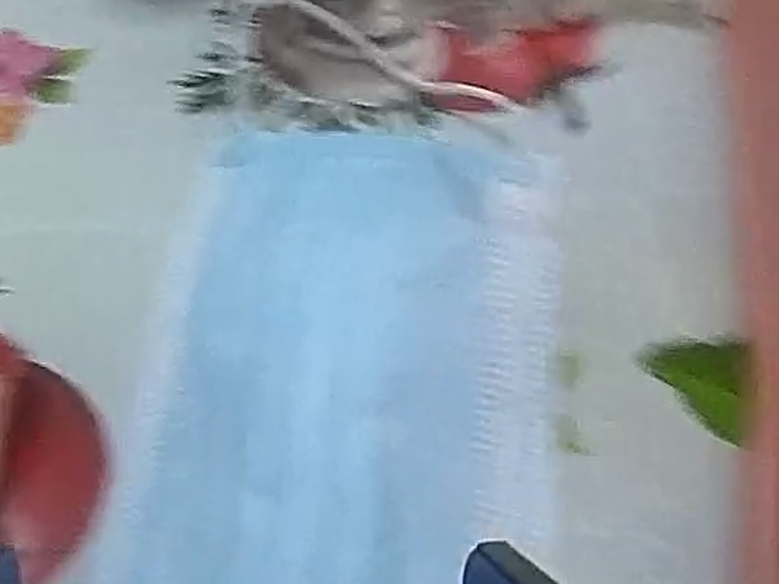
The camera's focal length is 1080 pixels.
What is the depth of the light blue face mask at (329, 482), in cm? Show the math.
True size ≈ 9.3 cm
Edge pixels: (124, 461), (550, 505)
Size in pixels = √((550 − 124)² + (505 − 461)²) = 428 px
Depth = focal length × true size / size in pixels = 1080 × 9.3 / 428 = 23.5 cm
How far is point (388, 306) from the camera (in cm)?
25.3
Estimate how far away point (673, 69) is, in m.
0.285
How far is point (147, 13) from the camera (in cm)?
33.7
